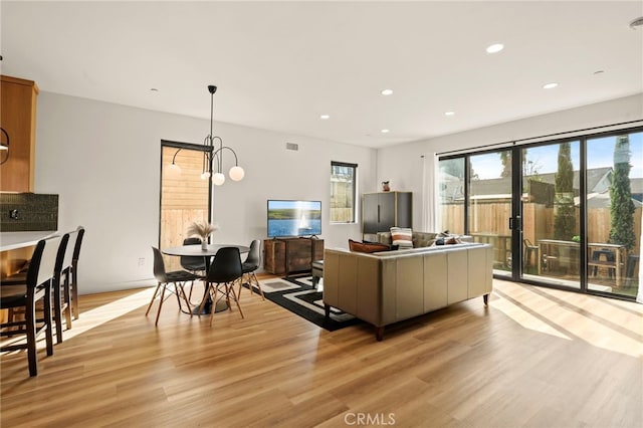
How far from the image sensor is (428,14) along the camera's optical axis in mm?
2359

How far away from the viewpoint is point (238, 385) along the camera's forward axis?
210 cm

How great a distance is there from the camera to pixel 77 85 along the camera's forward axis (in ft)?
12.5

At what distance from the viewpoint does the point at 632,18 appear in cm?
240

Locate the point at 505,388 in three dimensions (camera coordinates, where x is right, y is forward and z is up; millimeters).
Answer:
(1235, 2088, -1168)

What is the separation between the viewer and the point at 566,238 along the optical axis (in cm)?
468

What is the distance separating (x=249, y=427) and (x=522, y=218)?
203 inches

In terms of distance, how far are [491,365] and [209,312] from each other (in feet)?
9.26

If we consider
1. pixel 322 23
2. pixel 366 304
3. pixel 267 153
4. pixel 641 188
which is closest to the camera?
pixel 322 23

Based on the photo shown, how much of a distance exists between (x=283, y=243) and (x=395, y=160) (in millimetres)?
3367

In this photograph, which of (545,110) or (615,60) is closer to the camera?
(615,60)

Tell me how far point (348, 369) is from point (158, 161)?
4.14m

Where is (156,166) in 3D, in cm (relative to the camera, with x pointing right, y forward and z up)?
(-252, 474, 73)

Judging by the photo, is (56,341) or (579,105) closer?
(56,341)

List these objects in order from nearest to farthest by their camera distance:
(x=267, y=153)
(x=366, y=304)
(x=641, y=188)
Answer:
1. (x=366, y=304)
2. (x=641, y=188)
3. (x=267, y=153)

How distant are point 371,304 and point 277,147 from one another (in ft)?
13.0

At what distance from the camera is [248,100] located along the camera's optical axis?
425cm

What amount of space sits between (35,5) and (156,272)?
2.38m

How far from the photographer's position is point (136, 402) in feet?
6.25

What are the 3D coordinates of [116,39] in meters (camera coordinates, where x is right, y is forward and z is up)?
(-1.80, 2.73, 1.53)

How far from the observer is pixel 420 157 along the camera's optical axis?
6578 millimetres

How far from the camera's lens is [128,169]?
4.54 m

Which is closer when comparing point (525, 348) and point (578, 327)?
point (525, 348)
